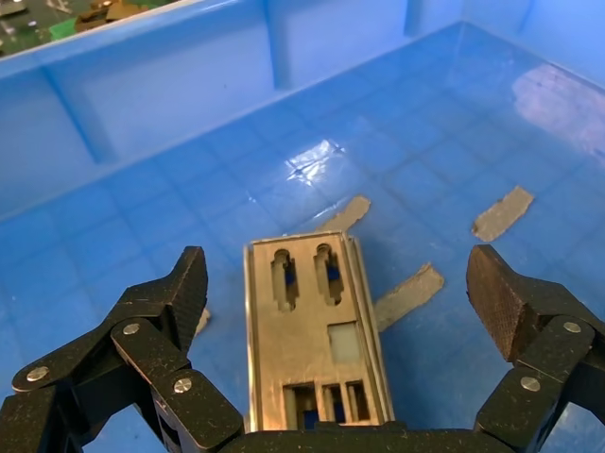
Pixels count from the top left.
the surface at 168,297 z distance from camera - 0.125m
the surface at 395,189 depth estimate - 0.249m
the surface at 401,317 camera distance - 0.199m
